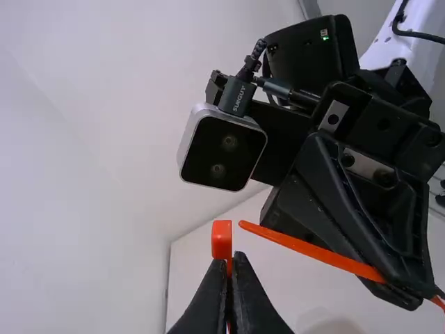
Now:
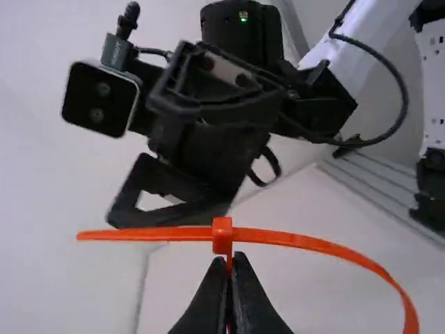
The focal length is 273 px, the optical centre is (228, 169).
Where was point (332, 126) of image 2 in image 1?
moved
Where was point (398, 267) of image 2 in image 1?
hidden
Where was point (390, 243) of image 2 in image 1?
hidden
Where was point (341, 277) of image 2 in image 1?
hidden
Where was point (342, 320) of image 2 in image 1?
[369, 303]
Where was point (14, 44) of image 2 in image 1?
[40, 40]
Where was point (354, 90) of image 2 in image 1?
moved
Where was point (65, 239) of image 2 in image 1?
[96, 228]
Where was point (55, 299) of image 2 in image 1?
[93, 284]
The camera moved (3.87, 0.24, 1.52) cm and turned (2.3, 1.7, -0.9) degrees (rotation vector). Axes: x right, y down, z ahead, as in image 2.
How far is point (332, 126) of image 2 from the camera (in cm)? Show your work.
Same point in image 1: it moved, so can't triangulate
Depth by eye: about 25.4 cm
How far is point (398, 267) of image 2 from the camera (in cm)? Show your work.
Same point in image 1: hidden, so can't triangulate
Depth by eye: about 49.6 cm
